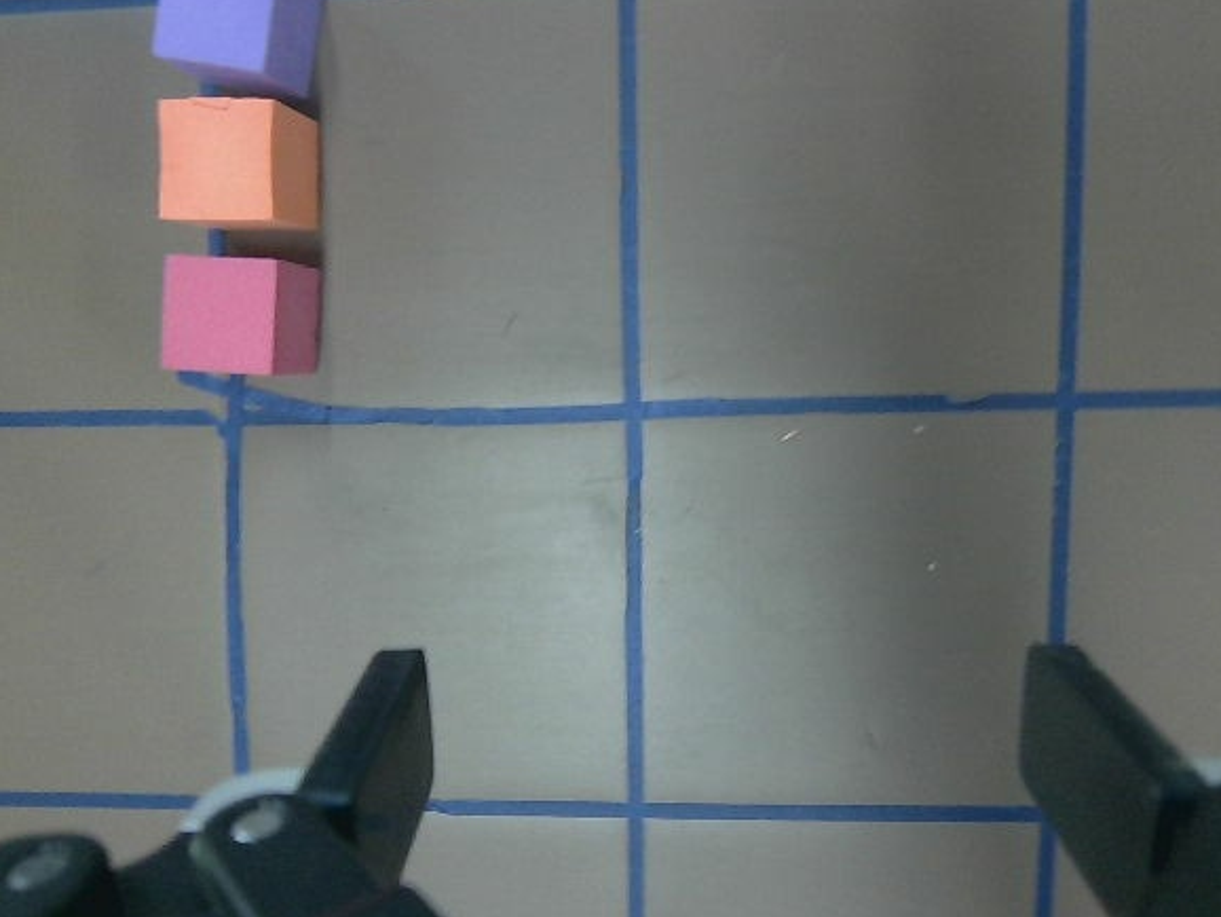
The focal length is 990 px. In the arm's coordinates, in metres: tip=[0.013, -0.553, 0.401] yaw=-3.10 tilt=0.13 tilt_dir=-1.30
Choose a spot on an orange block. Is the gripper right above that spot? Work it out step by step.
Orange block: at (239, 155)
Spot straight below the gripper: (713, 438)
Error right in the image ≈ -0.238 m
Error up in the image ≈ 0.153 m
Image right, in the arm's axes = (cos(yaw), sin(yaw)) = (cos(-3.10), sin(-3.10)) = (-0.999, -0.042)
Image up, in the arm's axes = (-sin(yaw), cos(yaw)) = (0.042, -0.999)
Move = error right × image right + error up × image up = -0.238 × (-0.999, -0.042) + 0.153 × (0.042, -0.999) = (0.244, -0.143) m
Target = tip + move = (0.013, -0.553) + (0.244, -0.143) = (0.257, -0.696) m
Length of the move = √(0.244² + (-0.143)²) = 0.283 m
Lined up (within 0.02 m)? 0.283 ≥ 0.02, so no
